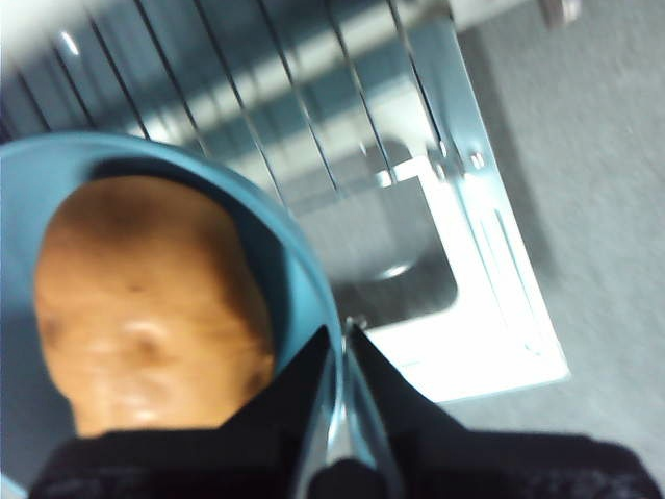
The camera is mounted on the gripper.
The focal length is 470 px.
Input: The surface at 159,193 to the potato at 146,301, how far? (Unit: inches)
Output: Just about 1.1 inches.
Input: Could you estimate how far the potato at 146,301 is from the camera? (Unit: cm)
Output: Somewhere near 11.5 centimetres.
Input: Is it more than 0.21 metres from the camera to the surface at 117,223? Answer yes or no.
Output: no
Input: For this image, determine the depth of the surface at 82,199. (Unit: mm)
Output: Roughly 118 millimetres.
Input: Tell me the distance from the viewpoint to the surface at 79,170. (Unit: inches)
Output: I'd estimate 4.9 inches.
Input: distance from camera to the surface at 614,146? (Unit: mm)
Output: It's roughly 224 millimetres from the lens.
